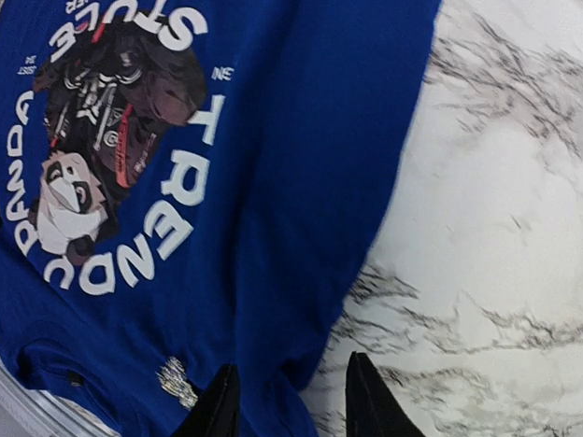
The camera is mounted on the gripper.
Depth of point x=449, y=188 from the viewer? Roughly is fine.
Approximately 15 centimetres

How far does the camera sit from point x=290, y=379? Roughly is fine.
Approximately 16 centimetres

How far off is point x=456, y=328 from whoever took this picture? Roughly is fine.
Approximately 15 centimetres

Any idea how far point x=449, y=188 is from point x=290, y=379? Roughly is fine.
Approximately 13 centimetres

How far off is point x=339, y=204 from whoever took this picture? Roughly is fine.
Approximately 15 centimetres

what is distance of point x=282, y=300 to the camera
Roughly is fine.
Approximately 16 centimetres

